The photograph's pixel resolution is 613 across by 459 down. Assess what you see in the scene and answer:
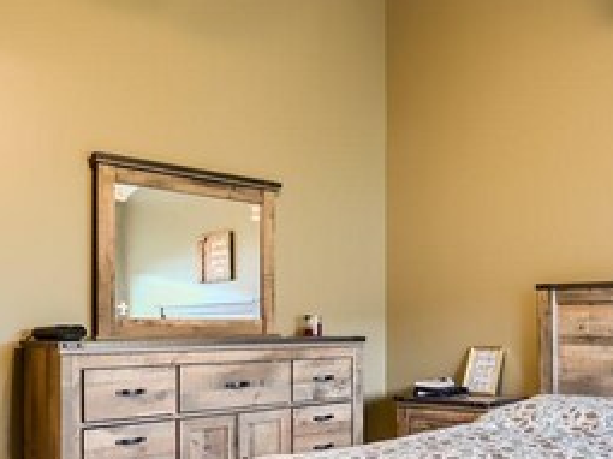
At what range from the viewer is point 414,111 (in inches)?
198

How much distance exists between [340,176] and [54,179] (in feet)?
5.82

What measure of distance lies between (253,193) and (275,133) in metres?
0.41

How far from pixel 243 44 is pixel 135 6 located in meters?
0.65

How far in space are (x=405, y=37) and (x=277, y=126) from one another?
3.74ft

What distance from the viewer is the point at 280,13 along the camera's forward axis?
4777mm

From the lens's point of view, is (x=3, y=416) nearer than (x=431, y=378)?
Yes

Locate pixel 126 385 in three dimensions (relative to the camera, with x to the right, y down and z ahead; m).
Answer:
(-0.77, 0.70, 3.47)

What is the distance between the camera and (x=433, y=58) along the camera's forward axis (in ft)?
16.2

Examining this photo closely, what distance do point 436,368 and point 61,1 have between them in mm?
2782

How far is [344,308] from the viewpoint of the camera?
487cm

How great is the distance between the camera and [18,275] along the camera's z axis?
3.68 m

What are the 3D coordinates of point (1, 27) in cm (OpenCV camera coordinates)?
(-128, -85, 378)

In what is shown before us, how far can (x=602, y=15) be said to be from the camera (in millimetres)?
4053

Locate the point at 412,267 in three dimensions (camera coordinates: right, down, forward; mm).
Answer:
(700, 255, 4898)

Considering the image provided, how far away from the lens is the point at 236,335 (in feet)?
14.1

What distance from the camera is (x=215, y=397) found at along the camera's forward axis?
12.3 ft

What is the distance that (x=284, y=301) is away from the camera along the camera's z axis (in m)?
4.60

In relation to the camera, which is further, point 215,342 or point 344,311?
point 344,311

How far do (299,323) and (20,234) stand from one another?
162 centimetres

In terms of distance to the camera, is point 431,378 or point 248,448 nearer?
point 248,448
